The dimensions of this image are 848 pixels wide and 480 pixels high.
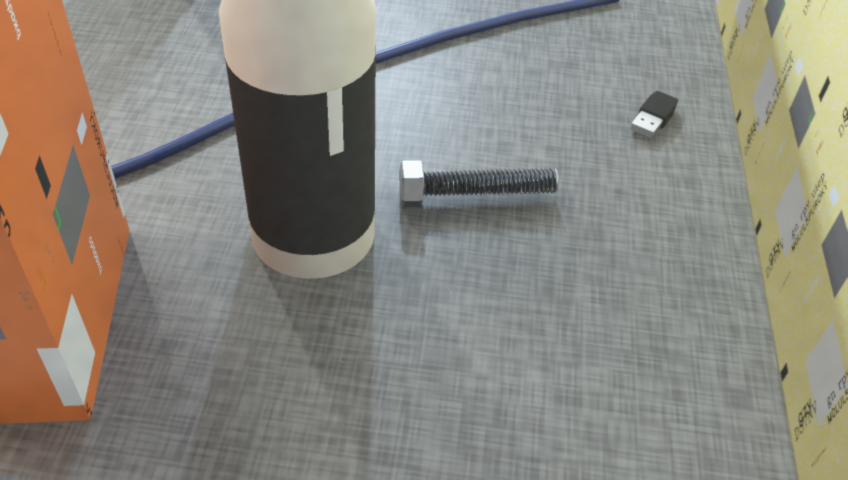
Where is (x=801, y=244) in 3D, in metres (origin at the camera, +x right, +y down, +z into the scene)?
(0.336, 0.004, 0.779)

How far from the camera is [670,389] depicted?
341 mm

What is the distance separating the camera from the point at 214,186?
0.405 meters

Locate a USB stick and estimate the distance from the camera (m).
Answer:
(654, 114), 0.445 m

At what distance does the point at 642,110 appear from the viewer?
44.8 centimetres

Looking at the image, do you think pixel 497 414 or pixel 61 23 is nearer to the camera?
pixel 61 23

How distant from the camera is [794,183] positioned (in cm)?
81.5

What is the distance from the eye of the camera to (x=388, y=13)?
20.01 inches

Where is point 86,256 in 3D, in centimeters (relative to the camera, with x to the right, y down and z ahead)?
(-12.3, 0.6, 32.0)

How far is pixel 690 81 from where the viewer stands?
1.566 ft

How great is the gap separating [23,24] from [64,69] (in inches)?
1.50

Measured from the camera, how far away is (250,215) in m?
0.362

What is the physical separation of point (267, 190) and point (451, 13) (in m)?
0.221

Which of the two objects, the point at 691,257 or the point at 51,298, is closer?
the point at 51,298

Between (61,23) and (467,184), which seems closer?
(61,23)

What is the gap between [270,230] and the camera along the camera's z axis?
35.4 centimetres

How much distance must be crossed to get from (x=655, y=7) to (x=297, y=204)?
294 millimetres

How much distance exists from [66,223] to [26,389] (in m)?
0.060
